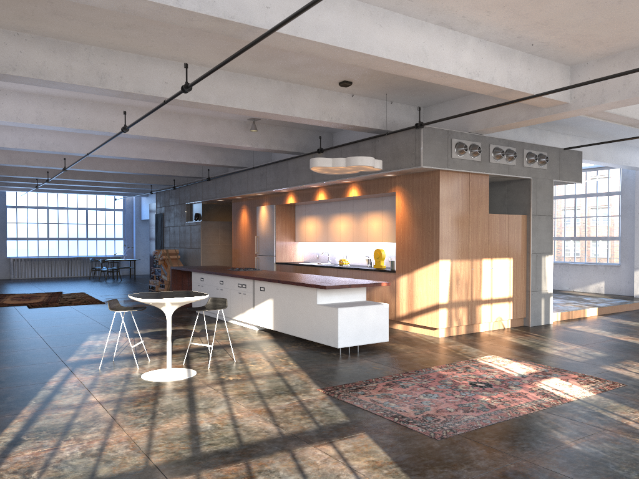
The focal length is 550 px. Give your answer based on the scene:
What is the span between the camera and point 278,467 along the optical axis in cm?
386

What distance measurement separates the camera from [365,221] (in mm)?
11372

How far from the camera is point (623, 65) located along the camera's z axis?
22.9 feet

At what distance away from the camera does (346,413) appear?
16.6 ft

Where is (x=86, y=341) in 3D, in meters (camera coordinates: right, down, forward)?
(-4.01, 1.41, 8.64)

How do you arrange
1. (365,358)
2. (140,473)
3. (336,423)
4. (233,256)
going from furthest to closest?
(233,256) → (365,358) → (336,423) → (140,473)

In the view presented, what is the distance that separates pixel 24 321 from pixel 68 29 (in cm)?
672

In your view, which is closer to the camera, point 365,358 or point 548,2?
point 548,2

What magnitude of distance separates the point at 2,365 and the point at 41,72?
3.66 metres

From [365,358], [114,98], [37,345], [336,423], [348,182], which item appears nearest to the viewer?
[336,423]

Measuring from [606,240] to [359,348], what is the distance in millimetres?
11213

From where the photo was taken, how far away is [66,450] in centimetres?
416

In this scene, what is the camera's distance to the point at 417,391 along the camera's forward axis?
5.74 meters

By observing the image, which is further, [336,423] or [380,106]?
[380,106]

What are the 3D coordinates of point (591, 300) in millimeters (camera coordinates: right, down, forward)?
(5817, 1154, 12914)

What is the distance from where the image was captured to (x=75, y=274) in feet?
77.9

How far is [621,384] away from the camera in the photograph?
6048 mm

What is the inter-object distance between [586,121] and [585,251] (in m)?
6.73

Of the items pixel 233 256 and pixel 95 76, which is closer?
pixel 95 76

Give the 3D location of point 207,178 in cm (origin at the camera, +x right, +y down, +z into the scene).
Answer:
(-377, -203, 1537)

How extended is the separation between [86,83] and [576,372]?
22.4ft

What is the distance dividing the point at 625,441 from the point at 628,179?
13248mm

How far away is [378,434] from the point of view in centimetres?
451
